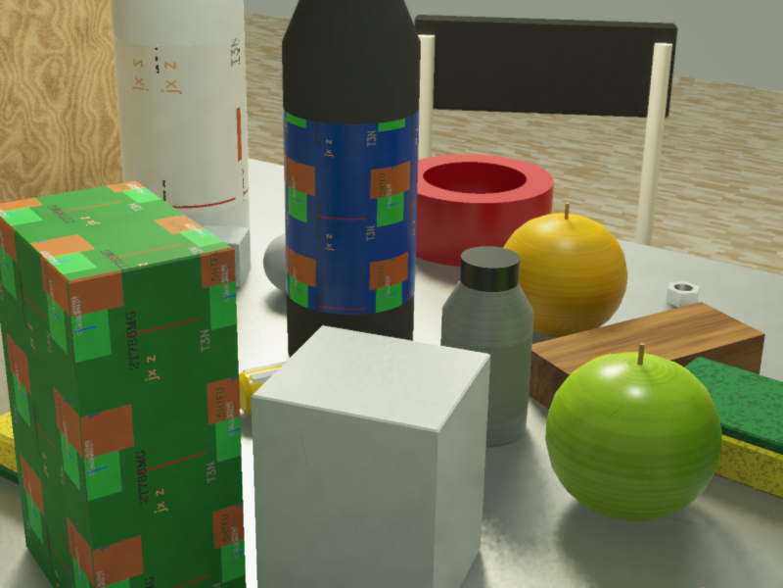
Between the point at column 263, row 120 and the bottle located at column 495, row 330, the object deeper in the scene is the point at column 263, row 120.
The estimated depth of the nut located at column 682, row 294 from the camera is 82.3 cm.
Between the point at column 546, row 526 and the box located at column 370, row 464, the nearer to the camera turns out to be the box located at column 370, row 464.
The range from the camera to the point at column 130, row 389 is 46.0 cm.
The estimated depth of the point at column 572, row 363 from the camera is 68.5 cm.
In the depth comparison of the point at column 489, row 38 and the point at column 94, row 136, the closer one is the point at column 94, row 136.
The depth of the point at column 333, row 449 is 49.1 cm.
